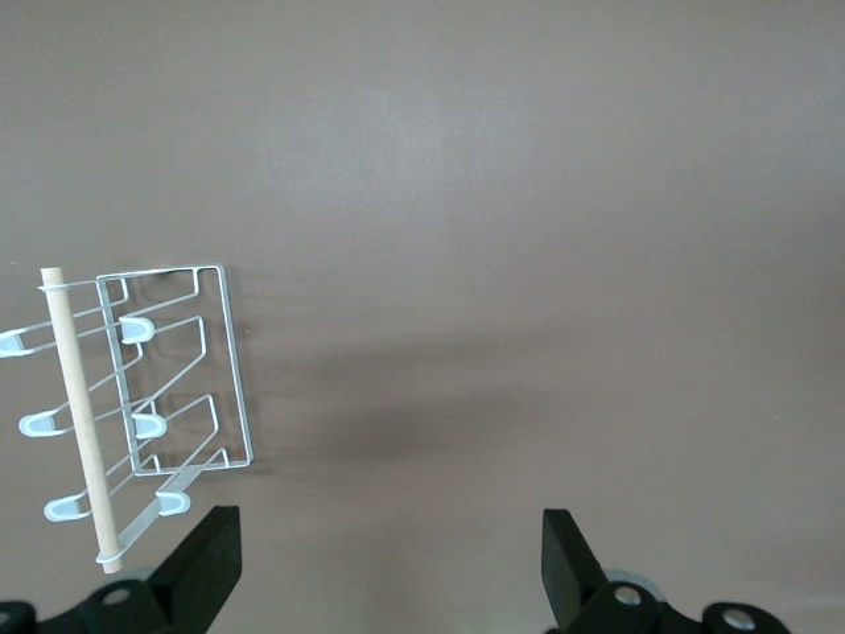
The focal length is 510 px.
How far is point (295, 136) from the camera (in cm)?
51.7
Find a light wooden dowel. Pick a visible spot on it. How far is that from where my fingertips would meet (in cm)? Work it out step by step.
Where the fingertips would meet: pixel (394, 516), depth ~ 16.4 cm
Light wooden dowel: pixel (57, 296), depth ~ 37.7 cm
Forward = object depth - fingertip depth = 37.7 - 16.4 = 21.3 cm
Right of the fingertips ~ -26.4 cm
Down from the fingertips ~ -8.2 cm
Total distance = sqrt(forward**2 + right**2 + down**2) = sqrt(21.3**2 + (-26.4)**2 + (-8.2)**2) = 34.9 cm
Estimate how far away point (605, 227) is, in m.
0.54
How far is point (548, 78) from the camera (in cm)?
51.2
